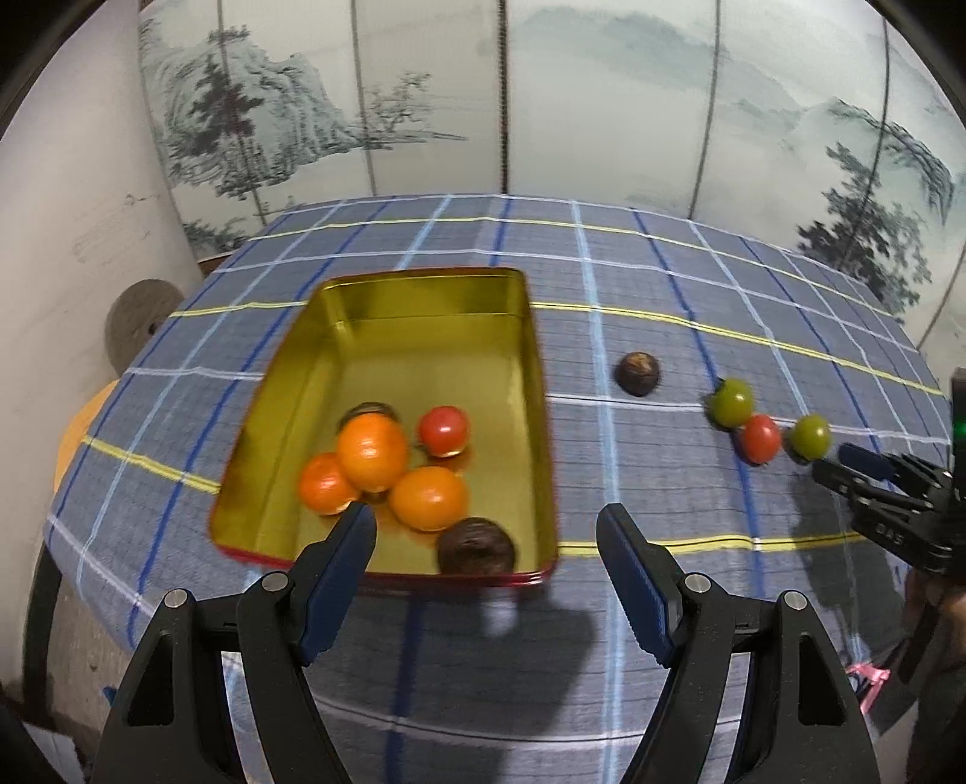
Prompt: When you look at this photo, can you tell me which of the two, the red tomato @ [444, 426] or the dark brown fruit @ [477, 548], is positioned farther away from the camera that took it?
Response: the red tomato

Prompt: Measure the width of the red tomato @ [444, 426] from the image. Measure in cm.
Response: about 3.0 centimetres

